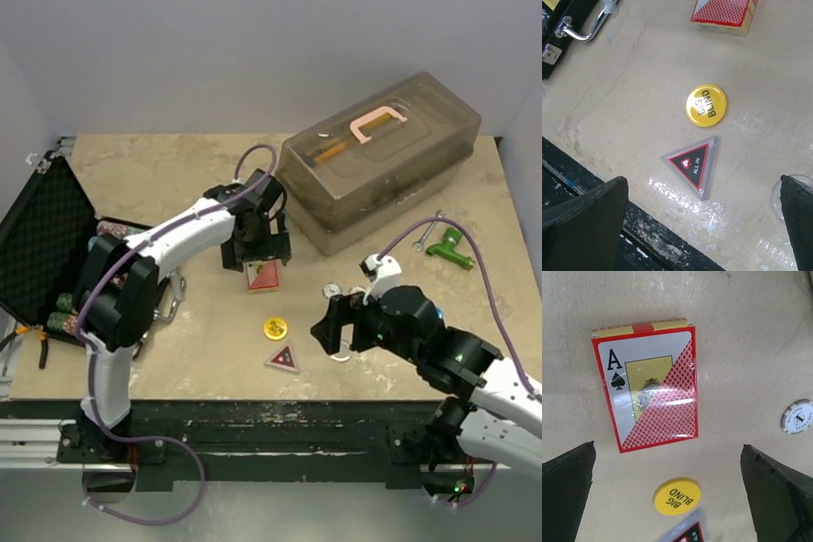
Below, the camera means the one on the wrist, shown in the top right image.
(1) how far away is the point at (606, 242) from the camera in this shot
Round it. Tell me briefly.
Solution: Around 0.12 m.
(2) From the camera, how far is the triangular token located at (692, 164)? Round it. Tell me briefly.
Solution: About 0.30 m.
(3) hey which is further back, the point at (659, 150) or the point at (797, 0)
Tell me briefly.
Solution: Looks like the point at (659, 150).
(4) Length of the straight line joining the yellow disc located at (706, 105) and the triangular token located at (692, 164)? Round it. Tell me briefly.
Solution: Looks like 0.07 m.
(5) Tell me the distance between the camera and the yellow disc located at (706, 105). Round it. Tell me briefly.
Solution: It's 0.30 m away.
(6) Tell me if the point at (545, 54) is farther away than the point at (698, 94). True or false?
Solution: true
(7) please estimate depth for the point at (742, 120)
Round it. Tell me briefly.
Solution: Estimated at 0.29 m.
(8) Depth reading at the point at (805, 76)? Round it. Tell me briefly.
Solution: 0.26 m, roughly.
